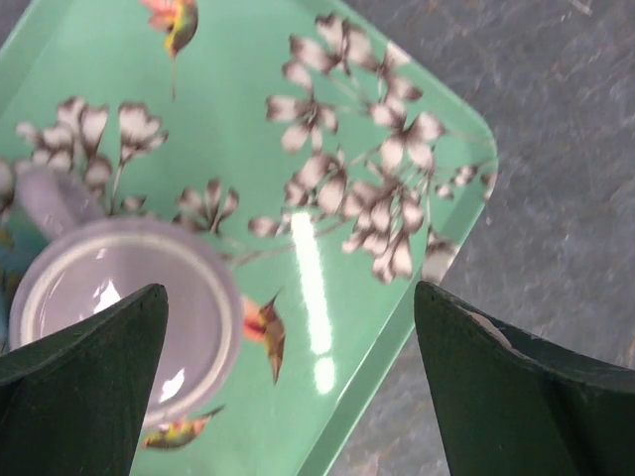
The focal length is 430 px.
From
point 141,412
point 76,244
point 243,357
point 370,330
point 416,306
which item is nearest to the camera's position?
point 141,412

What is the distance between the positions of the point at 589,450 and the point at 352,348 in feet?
0.851

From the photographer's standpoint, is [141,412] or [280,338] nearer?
[141,412]

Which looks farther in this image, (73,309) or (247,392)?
(247,392)

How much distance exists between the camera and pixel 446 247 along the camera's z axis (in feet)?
1.053

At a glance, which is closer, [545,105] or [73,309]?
[73,309]

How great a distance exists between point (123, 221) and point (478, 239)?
0.872 feet

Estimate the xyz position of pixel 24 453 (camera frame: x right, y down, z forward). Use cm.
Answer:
(-4.8, 3.5, 6.7)

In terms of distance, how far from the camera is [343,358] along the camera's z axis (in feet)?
1.037

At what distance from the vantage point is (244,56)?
274 mm

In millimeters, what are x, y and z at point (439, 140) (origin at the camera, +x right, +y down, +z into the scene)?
(89, -72, 321)

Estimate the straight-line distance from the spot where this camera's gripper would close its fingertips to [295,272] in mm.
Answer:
149

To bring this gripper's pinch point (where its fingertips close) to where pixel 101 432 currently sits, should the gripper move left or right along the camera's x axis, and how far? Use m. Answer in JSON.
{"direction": "left", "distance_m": 0.039}

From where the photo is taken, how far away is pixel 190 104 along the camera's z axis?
26.7cm

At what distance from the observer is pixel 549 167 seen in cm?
35.7

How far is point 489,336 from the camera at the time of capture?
9.7 centimetres

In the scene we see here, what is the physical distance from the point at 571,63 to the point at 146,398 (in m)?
0.389

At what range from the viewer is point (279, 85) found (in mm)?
282

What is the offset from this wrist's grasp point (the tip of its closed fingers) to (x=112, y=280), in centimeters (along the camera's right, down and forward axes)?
(-8.1, 0.0, 3.7)

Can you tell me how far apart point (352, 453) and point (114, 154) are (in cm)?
27.6

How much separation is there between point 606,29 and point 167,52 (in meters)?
0.347

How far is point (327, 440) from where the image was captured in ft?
1.026

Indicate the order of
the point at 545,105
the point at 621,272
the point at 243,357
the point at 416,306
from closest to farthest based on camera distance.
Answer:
the point at 416,306
the point at 243,357
the point at 545,105
the point at 621,272

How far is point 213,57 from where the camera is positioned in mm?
268

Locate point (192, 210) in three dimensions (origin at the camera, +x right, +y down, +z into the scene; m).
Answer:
(-0.081, -0.018, 0.273)

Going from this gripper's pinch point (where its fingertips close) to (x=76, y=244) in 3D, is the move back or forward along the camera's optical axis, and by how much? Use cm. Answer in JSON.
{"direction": "forward", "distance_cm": 2.9}

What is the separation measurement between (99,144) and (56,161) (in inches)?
1.07
